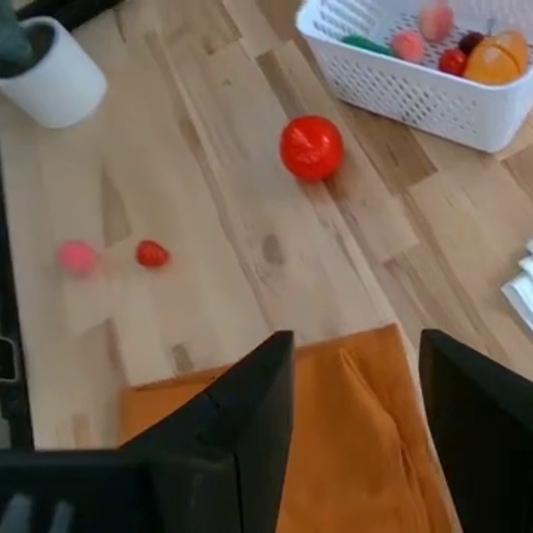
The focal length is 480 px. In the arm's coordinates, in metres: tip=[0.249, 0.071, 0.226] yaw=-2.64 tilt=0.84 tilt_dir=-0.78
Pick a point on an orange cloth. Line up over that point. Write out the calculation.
Orange cloth: at (363, 483)
Where the gripper would land: (445, 441)
Offset right in the picture ≈ -0.054 m
Offset up in the picture ≈ -0.026 m
Picture right, in the arm's axes = (cos(yaw), sin(yaw)) = (cos(-2.64), sin(-2.64)) = (-0.877, -0.481)
Picture up, in the arm's axes = (-sin(yaw), cos(yaw)) = (0.481, -0.877)
Move = offset right * picture right + offset up * picture up = -0.054 * (-0.877, -0.481) + (-0.026) * (0.481, -0.877) = (0.035, 0.049) m
Target = tip + move = (0.249, 0.071) + (0.035, 0.049) = (0.284, 0.120) m
Distance to move = sqrt(0.035^2 + 0.049^2) = 0.060 m
Lined up before moving (within 0.02 m)? 0.060 >= 0.02, so no
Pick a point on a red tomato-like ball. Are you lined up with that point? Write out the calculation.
Red tomato-like ball: at (311, 139)
Where the gripper would land: (445, 441)
Offset right in the picture ≈ -0.081 m
Offset up in the picture ≈ 0.231 m
Picture right, in the arm's axes = (cos(yaw), sin(yaw)) = (cos(-2.64), sin(-2.64)) = (-0.877, -0.481)
Picture up, in the arm's axes = (-sin(yaw), cos(yaw)) = (0.481, -0.877)
Move = offset right * picture right + offset up * picture up = -0.081 * (-0.877, -0.481) + 0.231 * (0.481, -0.877) = (0.182, -0.164) m
Target = tip + move = (0.249, 0.071) + (0.182, -0.164) = (0.431, -0.093) m
Distance to move = sqrt(0.182^2 + (-0.164)^2) = 0.245 m
Lined up (within 0.02 m)? 0.245 >= 0.02, so no
